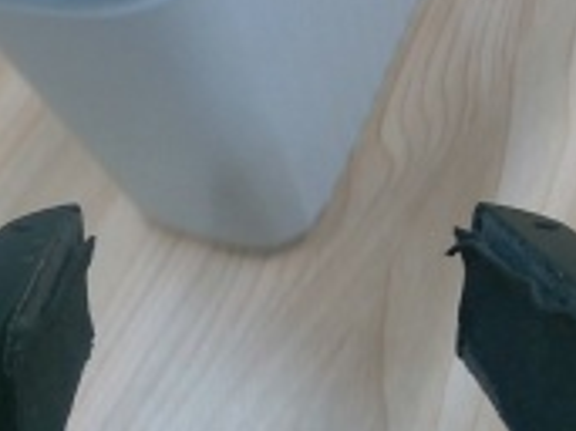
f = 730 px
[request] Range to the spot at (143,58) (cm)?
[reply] 15.0 centimetres.
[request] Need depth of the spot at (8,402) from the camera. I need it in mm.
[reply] 72 millimetres.
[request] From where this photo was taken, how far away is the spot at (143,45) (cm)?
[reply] 14.6 centimetres.
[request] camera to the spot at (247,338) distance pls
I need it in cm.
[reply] 21.5 centimetres.
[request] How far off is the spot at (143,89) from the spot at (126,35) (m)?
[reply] 0.020 metres.
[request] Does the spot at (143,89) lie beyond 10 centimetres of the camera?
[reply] Yep.
